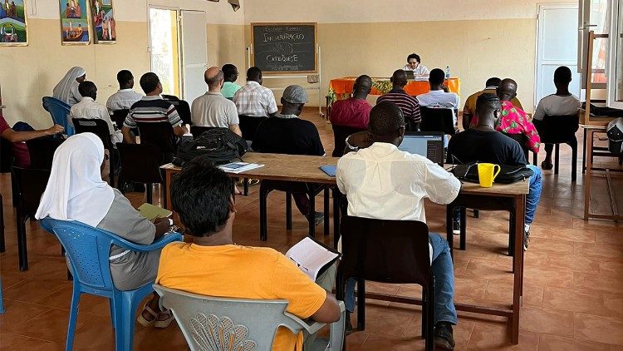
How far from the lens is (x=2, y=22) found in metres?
8.17

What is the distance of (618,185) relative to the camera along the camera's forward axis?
262 inches

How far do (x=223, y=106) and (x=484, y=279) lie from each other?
282cm

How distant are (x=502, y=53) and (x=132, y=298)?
10.6 meters

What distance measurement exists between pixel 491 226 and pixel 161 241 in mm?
2942

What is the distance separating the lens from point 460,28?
12.6 m

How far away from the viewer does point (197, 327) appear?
2.08 meters

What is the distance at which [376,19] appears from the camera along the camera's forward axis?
1312 cm

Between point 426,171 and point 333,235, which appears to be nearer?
point 426,171

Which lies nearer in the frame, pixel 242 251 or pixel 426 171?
pixel 242 251

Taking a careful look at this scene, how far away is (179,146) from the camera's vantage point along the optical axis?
4195mm

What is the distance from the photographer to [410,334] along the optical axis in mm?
3426

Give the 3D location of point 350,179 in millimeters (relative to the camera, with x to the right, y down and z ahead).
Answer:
(163, 16, 2986)

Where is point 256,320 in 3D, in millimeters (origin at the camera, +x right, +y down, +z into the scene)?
(-157, 413, 2016)

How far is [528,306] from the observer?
12.3 ft

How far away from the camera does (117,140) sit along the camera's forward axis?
22.4ft

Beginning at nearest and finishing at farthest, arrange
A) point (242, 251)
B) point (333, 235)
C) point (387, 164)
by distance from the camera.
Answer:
point (242, 251)
point (387, 164)
point (333, 235)

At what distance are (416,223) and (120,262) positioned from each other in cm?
126

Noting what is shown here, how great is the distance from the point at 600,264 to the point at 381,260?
7.17 feet

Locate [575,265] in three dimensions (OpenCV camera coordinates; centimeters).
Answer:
(164, 56, 441)

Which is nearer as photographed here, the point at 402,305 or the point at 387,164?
the point at 387,164

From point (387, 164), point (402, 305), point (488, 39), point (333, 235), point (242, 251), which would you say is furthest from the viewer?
point (488, 39)

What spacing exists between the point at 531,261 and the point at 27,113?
6736mm
